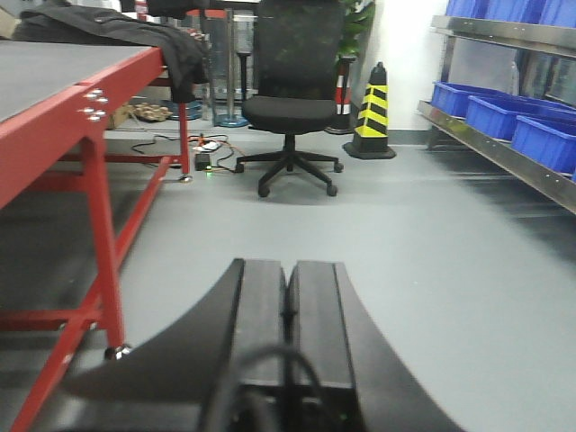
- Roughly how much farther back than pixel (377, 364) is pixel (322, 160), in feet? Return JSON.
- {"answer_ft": 8.3}
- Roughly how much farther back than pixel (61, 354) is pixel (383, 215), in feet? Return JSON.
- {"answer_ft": 3.5}
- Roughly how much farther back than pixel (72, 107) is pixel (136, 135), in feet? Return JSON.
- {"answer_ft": 7.6}
